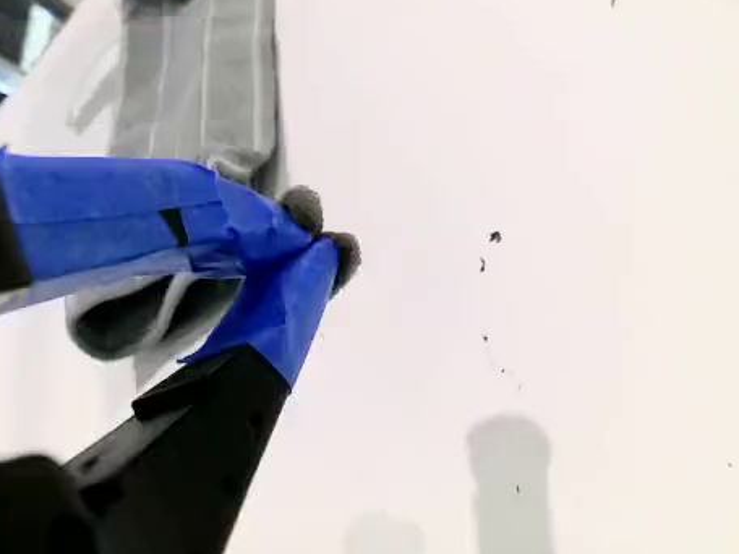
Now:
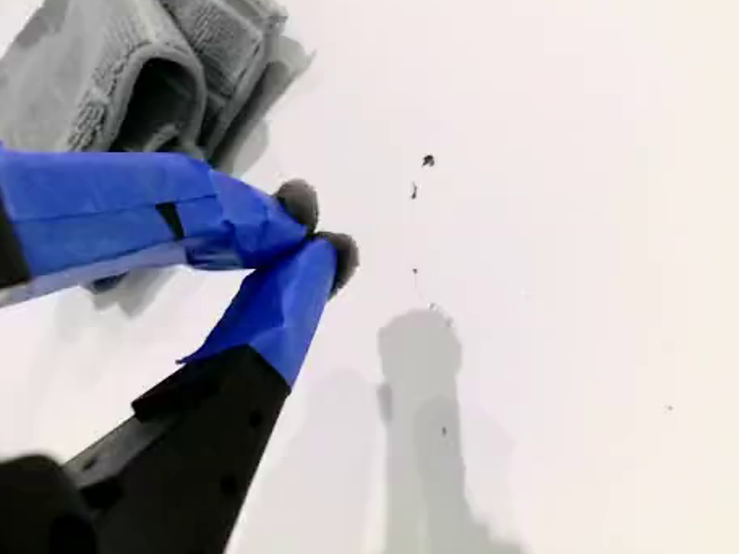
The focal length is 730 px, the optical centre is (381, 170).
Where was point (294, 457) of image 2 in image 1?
[371, 511]
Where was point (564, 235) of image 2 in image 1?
[625, 306]
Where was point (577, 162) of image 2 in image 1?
[635, 240]
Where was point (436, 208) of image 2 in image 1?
[504, 280]
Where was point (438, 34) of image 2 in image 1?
[501, 124]
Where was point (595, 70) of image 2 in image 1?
[649, 158]
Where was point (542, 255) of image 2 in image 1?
[605, 324]
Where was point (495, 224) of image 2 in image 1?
[559, 295]
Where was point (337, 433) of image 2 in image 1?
[413, 488]
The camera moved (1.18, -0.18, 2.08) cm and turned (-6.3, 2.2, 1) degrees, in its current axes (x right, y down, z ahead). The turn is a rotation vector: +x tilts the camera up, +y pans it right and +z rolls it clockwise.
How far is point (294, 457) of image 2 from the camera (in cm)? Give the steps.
Same point in image 1: (371, 511)
Lens distortion: small
With the camera's turn undone = (371, 511) rotated by (6.3, -2.2, -1) degrees = (349, 418)
Parallax in x = 349 - 294 = 55 px
Pixels from centre = 349 - 381 = -32 px
Depth = (focal length · move right - pixels from centre · move ahead) / parallax = (730 · 1.18 - (-32) · 2.08) / 55 = (861.4 - (-66.56)) / 55 = 927.96 / 55 = 16.9 cm
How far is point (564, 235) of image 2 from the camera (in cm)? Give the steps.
Same point in image 1: (625, 306)
Lens distortion: small
With the camera's turn undone = (625, 306) rotated by (6.3, -2.2, -1) degrees = (593, 219)
Parallax in x = 593 - 564 = 29 px
Pixels from centre = 593 - 381 = 212 px
Depth = (focal length · move right - pixels from centre · move ahead) / parallax = (730 · 1.18 - 212 · 2.08) / 29 = (861.4 - 440.96) / 29 = 420.44 / 29 = 14.5 cm
